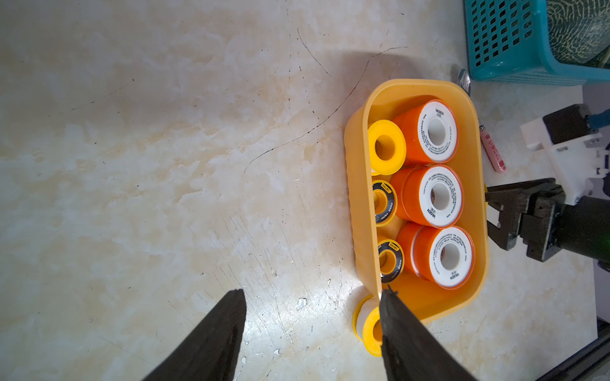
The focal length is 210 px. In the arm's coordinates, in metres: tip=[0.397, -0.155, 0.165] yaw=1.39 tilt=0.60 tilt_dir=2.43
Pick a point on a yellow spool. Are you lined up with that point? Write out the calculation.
Yellow spool: pixel (386, 138)
Where the gripper would land, going straight down: (263, 239)
Gap right in the image: about 0.132 m
Gap up in the image: about 0.105 m
Image right, in the arm's axes = (cos(yaw), sin(yaw)) = (cos(1.39), sin(1.39)) = (0.180, 0.984)
Image up, in the arm's axes = (-sin(yaw), cos(yaw)) = (-0.984, 0.180)
Move = gap right * image right + gap up * image up = 0.132 * (0.180, 0.984) + 0.105 * (-0.984, 0.180) = (-0.080, 0.149) m
Target = tip + move = (0.397, -0.155) + (-0.080, 0.149) = (0.317, -0.006) m
Distance to move = sqrt((-0.080)^2 + 0.149^2) = 0.169 m
Lined up (within 0.02 m)? 0.169 >= 0.02, so no
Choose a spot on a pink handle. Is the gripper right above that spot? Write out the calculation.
Pink handle: pixel (494, 156)
Where the gripper would land, going straight down: (263, 239)
Gap right in the image: about 0.365 m
Gap up in the image: about 0.100 m
Image right, in the arm's axes = (cos(yaw), sin(yaw)) = (cos(1.39), sin(1.39)) = (0.180, 0.984)
Image up, in the arm's axes = (-sin(yaw), cos(yaw)) = (-0.984, 0.180)
Move = gap right * image right + gap up * image up = 0.365 * (0.180, 0.984) + 0.100 * (-0.984, 0.180) = (-0.033, 0.377) m
Target = tip + move = (0.397, -0.155) + (-0.033, 0.377) = (0.364, 0.222) m
Distance to move = sqrt((-0.033)^2 + 0.377^2) = 0.378 m
Lined up (within 0.02 m)? 0.378 >= 0.02, so no
